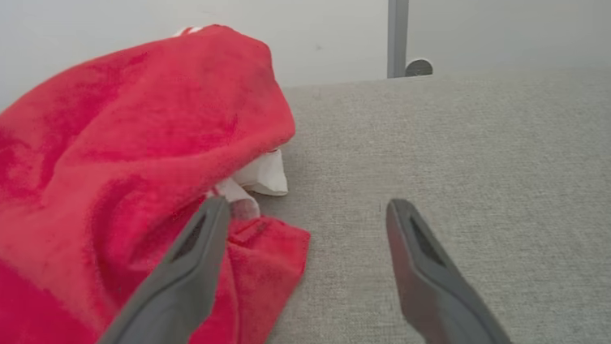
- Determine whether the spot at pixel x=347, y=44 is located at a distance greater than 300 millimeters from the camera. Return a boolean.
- True
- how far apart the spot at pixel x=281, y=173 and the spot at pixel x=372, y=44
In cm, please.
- 36.8 centimeters
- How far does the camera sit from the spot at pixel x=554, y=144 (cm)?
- 25.0 centimeters
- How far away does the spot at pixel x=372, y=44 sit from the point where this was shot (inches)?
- 21.5 inches
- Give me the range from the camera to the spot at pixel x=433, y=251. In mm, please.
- 87 millimeters
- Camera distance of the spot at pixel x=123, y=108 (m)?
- 0.156 meters
